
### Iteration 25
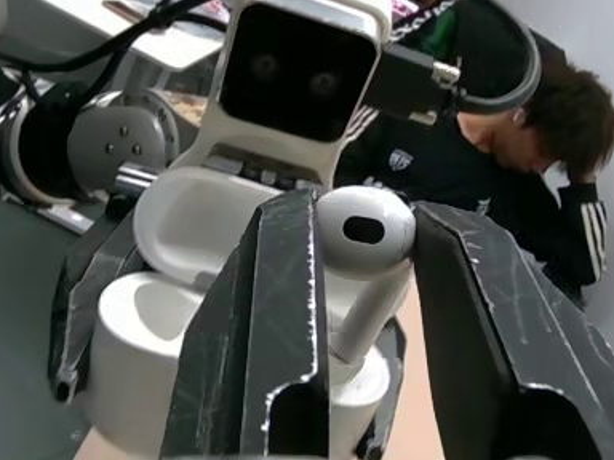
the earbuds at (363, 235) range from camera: 3.8 inches
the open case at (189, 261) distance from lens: 6.0 inches
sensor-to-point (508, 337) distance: 2.6 inches

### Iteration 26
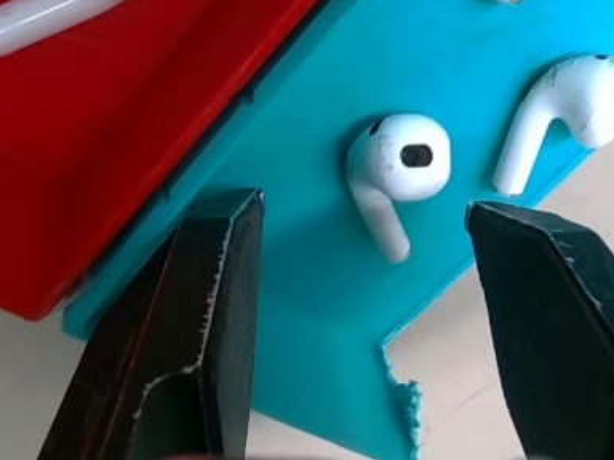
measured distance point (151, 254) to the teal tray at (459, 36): 2.3 inches
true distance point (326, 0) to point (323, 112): 0.8 inches
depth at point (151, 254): 3.3 inches
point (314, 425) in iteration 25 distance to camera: 2.5 inches
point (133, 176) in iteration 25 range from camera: 9.1 inches
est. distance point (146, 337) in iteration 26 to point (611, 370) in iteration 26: 1.9 inches
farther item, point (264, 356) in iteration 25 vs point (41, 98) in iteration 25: Point (41, 98) in iteration 25
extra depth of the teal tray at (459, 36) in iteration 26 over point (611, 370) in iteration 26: 1.3 inches
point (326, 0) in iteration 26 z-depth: 3.3 inches
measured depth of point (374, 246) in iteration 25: 3.8 inches
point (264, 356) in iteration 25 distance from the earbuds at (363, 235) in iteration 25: 1.5 inches
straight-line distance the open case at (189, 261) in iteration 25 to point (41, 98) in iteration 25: 7.8 inches
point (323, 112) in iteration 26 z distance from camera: 3.9 inches
